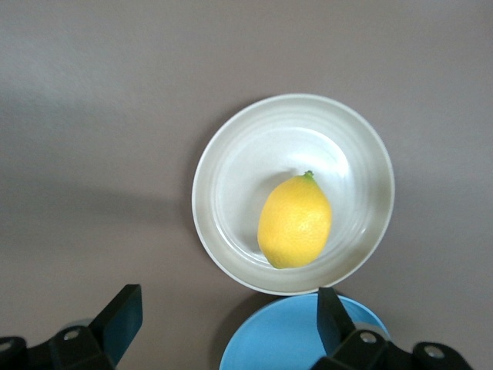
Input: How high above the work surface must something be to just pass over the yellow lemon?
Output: approximately 6.5cm
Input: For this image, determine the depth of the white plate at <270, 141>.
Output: approximately 29.2cm
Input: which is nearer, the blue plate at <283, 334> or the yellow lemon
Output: the yellow lemon
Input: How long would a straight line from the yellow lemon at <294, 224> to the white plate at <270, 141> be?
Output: approximately 8.9cm
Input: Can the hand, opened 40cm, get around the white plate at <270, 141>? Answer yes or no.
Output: yes
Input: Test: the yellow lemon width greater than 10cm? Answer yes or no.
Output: no
